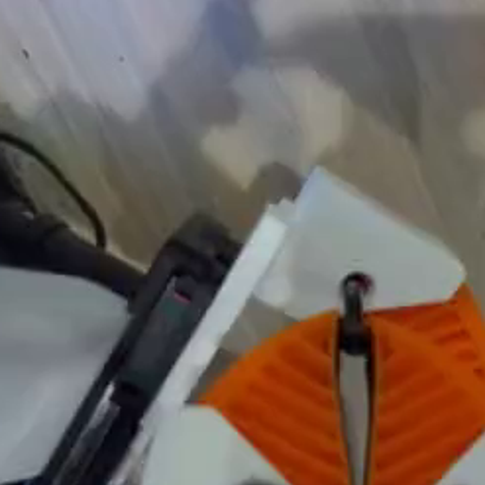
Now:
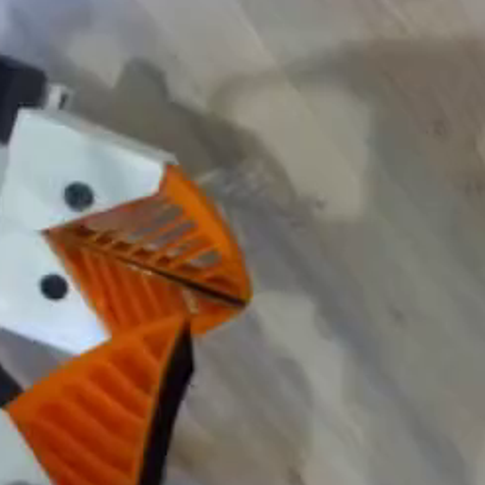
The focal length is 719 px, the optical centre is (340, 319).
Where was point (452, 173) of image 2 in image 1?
out of view
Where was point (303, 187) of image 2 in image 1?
hidden
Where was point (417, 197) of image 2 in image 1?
out of view
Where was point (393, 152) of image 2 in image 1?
out of view
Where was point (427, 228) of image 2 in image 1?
out of view
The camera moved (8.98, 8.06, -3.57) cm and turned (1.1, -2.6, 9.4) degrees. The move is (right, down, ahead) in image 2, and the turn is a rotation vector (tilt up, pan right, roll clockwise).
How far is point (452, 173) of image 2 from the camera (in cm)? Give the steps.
In image 1: out of view, so can't triangulate
Depth ≈ 43.2 cm
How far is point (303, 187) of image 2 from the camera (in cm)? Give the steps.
In image 1: hidden, so can't triangulate
Depth ≈ 43.6 cm
